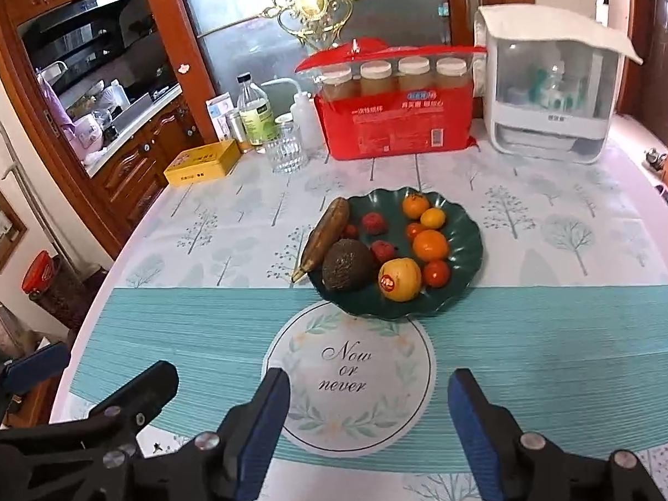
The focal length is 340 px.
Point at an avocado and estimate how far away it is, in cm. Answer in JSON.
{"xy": [350, 264], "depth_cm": 40.3}
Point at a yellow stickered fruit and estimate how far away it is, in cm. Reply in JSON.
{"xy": [399, 279], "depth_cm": 38.0}
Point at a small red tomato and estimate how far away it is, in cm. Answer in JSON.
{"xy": [436, 274], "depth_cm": 40.7}
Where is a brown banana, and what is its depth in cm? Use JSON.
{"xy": [326, 234], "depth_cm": 43.0}
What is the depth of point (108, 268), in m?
1.30
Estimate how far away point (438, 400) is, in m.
0.34
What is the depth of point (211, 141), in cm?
79.4
